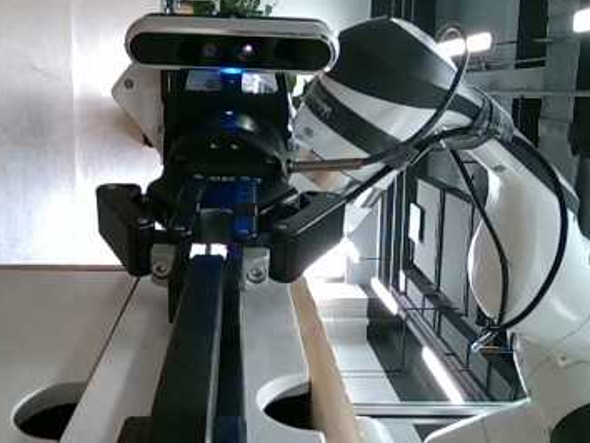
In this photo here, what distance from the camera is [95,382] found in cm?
22.7

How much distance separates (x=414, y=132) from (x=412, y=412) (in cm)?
111.7

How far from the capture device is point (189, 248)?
258mm

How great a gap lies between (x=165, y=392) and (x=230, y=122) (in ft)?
0.609

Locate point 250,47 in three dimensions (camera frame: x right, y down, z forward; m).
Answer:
(-0.021, -0.083, 0.305)

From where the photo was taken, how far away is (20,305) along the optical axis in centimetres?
30.2

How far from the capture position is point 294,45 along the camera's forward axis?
0.308m

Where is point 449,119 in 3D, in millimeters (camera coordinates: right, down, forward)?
(118, -80, 515)

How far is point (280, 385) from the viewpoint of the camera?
0.236m

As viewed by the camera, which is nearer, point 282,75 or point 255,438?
point 255,438

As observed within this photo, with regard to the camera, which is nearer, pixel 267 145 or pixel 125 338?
pixel 125 338

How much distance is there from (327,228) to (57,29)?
1.320 feet

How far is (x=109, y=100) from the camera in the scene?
2.751 feet

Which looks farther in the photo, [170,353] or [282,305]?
[282,305]

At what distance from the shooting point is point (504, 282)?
1.883 feet

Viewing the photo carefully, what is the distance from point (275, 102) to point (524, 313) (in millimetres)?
339

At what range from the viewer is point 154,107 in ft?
1.118

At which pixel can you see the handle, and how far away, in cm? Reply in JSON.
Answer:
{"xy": [194, 345], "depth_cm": 17.2}
